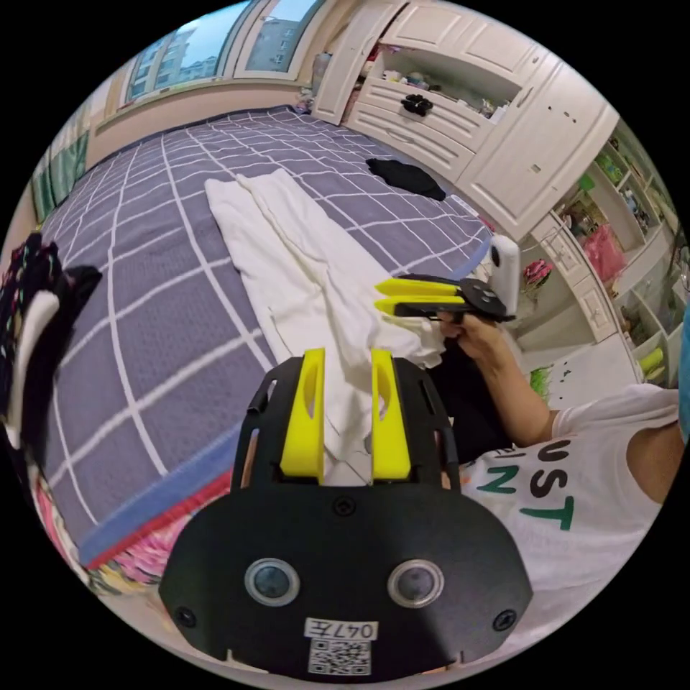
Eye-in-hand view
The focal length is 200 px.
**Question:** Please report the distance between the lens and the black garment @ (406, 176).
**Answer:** About 33.1 inches

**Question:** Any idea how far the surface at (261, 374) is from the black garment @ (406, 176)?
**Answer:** About 48.3 inches

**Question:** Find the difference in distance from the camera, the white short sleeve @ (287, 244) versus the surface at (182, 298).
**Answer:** About 4.5 inches

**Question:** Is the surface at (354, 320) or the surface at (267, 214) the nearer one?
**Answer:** The surface at (354, 320)

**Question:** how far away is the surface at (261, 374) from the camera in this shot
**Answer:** About 11.0 inches

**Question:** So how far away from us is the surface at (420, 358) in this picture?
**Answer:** About 14.7 inches

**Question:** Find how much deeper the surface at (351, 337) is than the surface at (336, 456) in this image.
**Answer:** About 2.6 inches

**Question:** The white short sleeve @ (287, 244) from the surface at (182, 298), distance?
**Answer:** About 9.5 inches

